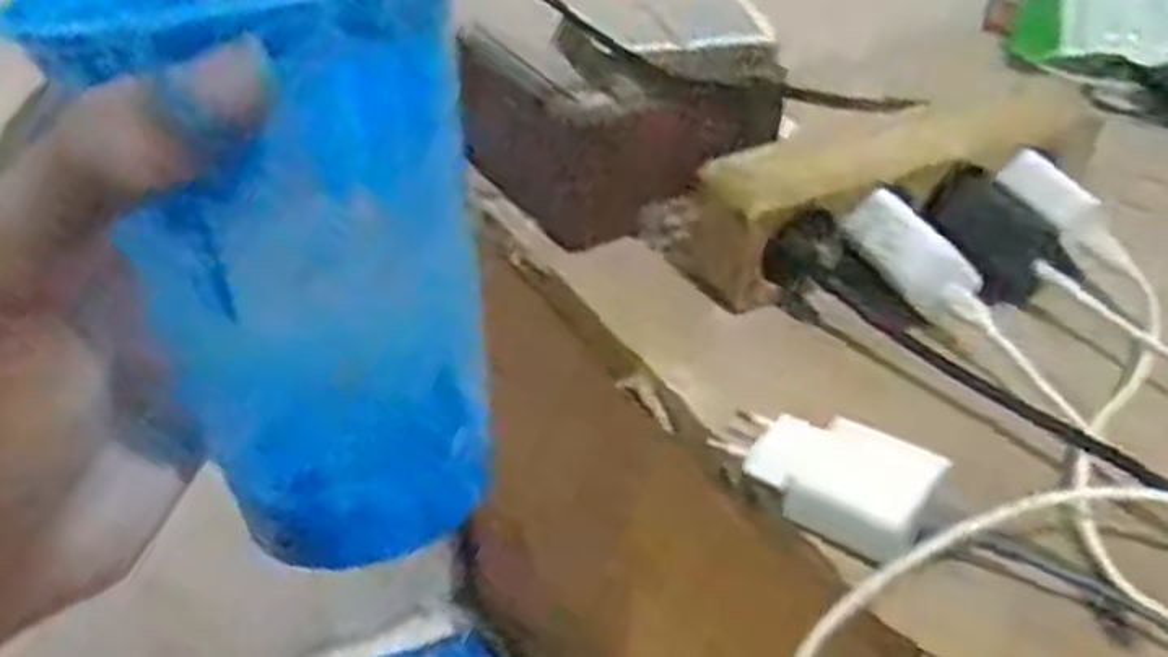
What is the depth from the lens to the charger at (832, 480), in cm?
39.4
